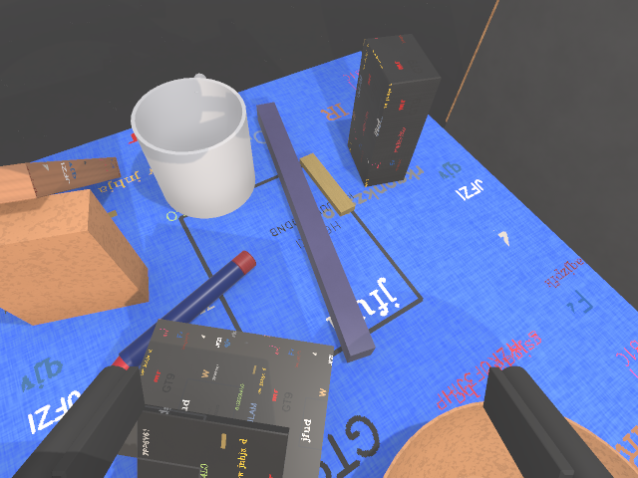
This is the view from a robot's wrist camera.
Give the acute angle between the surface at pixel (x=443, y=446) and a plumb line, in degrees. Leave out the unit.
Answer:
33
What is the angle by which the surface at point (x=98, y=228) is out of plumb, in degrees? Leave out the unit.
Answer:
0
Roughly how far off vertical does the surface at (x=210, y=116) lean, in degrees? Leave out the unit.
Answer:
0
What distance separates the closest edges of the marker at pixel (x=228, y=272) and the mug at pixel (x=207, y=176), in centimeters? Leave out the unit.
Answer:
5
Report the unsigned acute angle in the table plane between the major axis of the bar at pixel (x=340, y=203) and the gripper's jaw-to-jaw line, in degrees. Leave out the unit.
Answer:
59
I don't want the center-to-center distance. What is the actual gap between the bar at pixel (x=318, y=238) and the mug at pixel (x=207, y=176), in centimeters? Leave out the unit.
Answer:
2
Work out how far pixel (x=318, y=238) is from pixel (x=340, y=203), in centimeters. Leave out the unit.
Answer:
5
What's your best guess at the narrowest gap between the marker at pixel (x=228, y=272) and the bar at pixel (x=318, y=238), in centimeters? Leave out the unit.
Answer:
5
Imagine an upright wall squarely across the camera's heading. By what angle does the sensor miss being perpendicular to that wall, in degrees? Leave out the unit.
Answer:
31
